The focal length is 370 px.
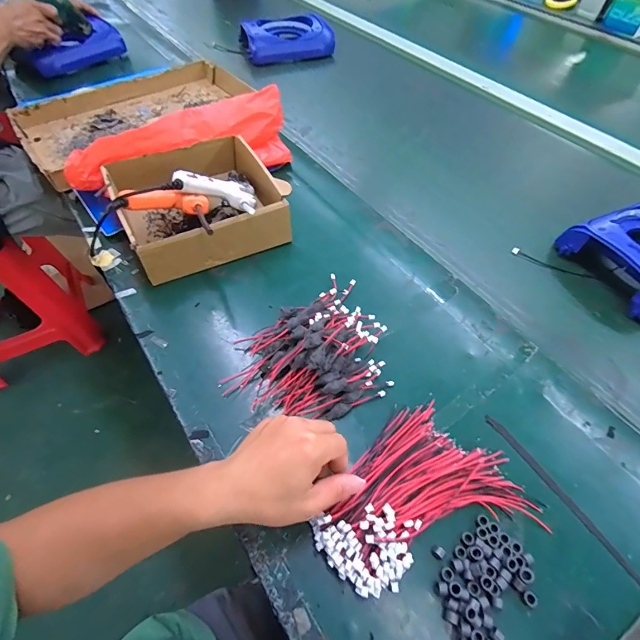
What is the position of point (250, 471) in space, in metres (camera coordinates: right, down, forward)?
(-0.054, 0.117, 0.287)

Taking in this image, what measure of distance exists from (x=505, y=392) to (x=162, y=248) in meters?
0.442

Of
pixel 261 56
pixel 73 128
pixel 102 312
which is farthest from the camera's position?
pixel 102 312

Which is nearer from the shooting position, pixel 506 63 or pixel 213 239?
pixel 213 239

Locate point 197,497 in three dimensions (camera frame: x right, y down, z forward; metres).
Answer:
(-0.092, 0.133, 0.280)

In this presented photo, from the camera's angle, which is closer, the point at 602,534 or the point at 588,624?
the point at 588,624

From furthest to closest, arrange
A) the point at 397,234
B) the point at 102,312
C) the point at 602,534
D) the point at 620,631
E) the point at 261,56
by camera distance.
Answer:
the point at 102,312 > the point at 261,56 > the point at 397,234 > the point at 602,534 > the point at 620,631

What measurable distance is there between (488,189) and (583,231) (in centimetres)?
18.4

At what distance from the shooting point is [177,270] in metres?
0.489

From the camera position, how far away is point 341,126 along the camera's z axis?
0.751m

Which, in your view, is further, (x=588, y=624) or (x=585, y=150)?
(x=585, y=150)

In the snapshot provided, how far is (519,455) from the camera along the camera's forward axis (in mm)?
388

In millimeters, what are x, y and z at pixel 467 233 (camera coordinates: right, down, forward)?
(236, -139, 597)

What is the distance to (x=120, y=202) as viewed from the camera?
463 mm

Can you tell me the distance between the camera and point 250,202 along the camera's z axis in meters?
0.521

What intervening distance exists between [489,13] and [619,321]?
1320mm

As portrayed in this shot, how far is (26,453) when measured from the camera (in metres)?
1.045

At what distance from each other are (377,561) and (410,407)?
152mm

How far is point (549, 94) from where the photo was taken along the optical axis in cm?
104.9

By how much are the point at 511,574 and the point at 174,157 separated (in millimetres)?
654

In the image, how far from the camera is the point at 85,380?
1.136 m

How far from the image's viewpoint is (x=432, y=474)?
36.1 centimetres

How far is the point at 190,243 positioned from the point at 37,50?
0.664 metres
